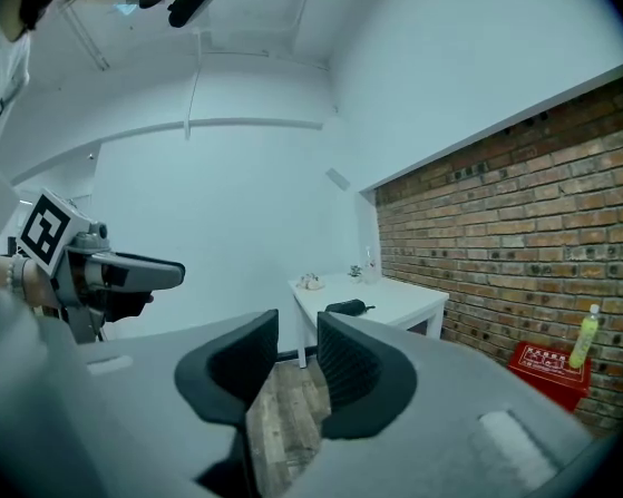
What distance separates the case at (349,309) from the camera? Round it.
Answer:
About 0.61 metres
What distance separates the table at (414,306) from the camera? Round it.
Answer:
About 0.62 metres
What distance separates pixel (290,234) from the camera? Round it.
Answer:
About 1.32 metres
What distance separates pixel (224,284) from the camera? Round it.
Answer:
About 1.18 metres
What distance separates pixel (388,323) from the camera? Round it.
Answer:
About 0.54 metres
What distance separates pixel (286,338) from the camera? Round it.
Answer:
About 1.33 metres
